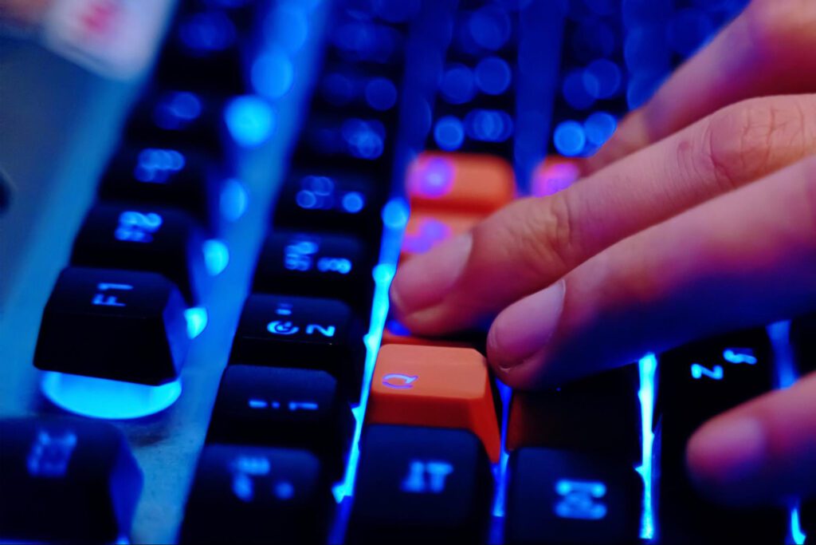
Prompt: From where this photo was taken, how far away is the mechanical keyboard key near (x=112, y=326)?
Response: It's about 18.5 centimetres away.

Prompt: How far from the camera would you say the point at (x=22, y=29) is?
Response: It's about 20.8 centimetres away.

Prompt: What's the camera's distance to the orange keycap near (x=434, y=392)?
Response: 18.4 centimetres, roughly.

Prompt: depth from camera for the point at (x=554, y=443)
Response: Roughly 18.3 centimetres.

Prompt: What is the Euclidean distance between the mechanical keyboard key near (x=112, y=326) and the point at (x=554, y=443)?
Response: About 5.9 centimetres apart.

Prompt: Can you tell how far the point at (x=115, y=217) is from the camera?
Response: It's roughly 20.1 centimetres from the lens.

